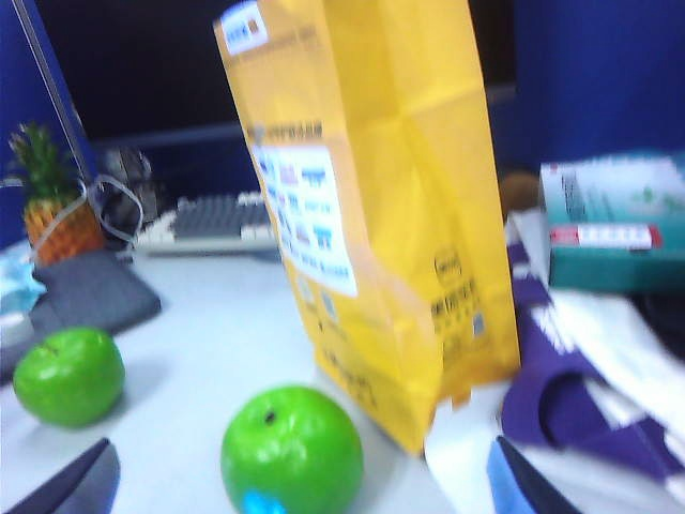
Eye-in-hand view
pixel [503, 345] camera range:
13 in
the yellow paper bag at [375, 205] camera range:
10 in
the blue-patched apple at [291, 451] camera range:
10 in
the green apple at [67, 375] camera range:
15 in
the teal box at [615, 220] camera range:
14 in
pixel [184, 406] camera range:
16 in
